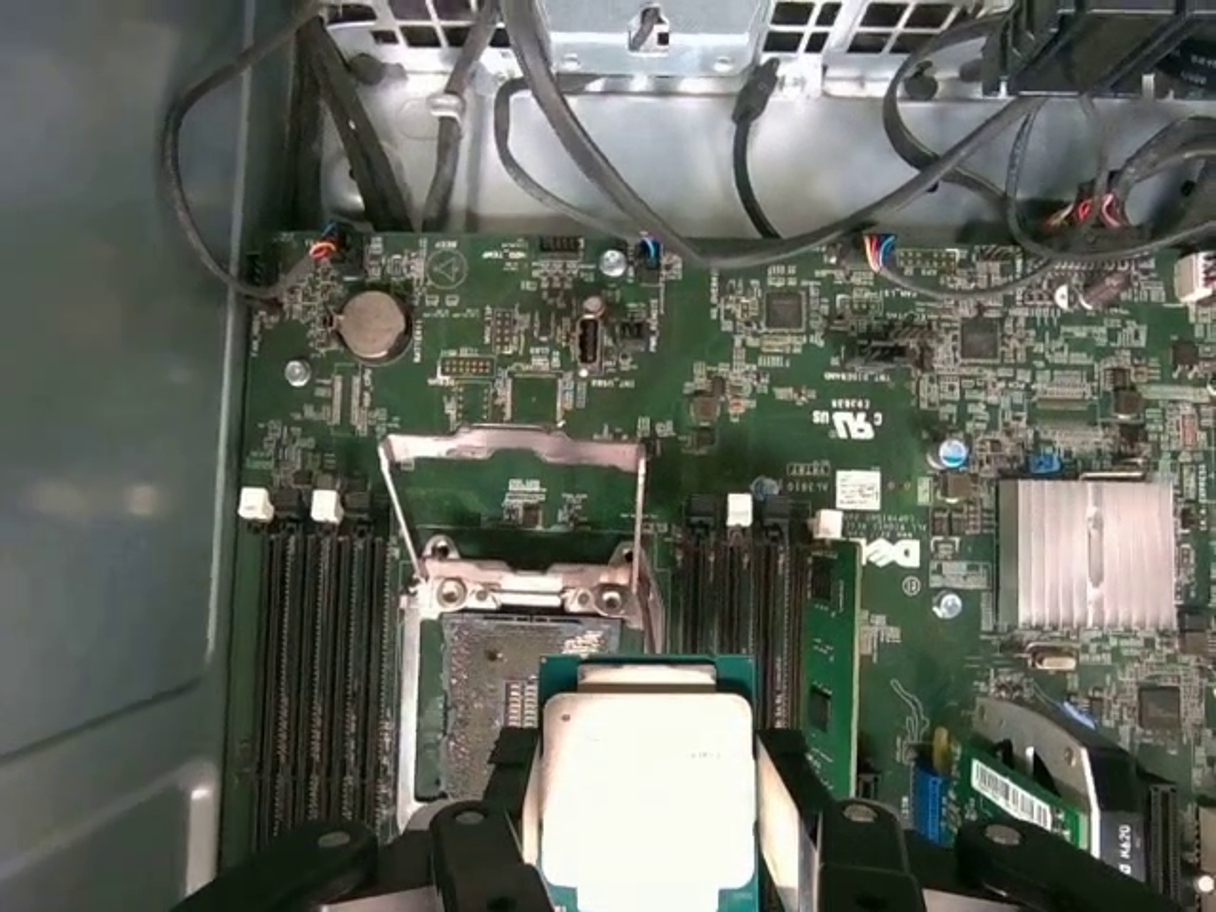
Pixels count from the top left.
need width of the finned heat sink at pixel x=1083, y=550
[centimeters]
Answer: My estimate is 4.7 centimeters.
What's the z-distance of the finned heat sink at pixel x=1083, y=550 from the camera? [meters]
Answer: Approximately 0.209 meters.
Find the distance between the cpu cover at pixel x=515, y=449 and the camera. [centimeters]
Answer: The depth is 22.6 centimeters.
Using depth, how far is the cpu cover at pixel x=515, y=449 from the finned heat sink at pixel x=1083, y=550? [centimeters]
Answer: approx 16.4 centimeters
